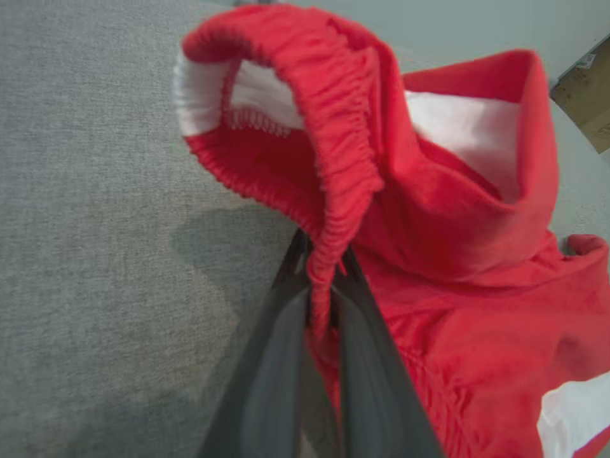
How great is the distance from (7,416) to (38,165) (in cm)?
9.2

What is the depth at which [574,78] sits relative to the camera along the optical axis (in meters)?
0.865

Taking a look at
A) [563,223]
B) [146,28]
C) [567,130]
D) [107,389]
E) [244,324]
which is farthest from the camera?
[567,130]

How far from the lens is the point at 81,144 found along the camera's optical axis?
0.443 ft

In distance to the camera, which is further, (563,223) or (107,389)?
(563,223)

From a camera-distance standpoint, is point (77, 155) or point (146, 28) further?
point (146, 28)

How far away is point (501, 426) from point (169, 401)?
0.500 feet

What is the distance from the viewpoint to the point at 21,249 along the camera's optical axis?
0.362 ft

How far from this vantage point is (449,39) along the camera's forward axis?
2.146ft

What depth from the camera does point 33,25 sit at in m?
0.156

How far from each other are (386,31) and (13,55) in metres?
0.626

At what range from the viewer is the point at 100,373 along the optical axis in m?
0.105

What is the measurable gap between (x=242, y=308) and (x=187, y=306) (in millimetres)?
22

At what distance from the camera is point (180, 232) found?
135 mm

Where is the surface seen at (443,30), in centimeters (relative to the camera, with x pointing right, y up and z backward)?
(29.4, 42.4, -62.8)

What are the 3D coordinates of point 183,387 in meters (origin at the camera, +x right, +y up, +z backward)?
(-0.044, -0.057, -0.112)

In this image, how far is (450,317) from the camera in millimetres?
159

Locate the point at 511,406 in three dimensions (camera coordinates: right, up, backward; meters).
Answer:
(0.106, -0.091, -0.155)

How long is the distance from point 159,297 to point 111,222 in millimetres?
37

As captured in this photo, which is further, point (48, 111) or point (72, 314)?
point (48, 111)

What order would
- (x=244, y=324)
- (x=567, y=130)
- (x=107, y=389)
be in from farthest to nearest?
(x=567, y=130), (x=244, y=324), (x=107, y=389)

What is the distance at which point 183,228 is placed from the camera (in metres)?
0.136

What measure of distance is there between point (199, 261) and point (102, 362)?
0.049 m
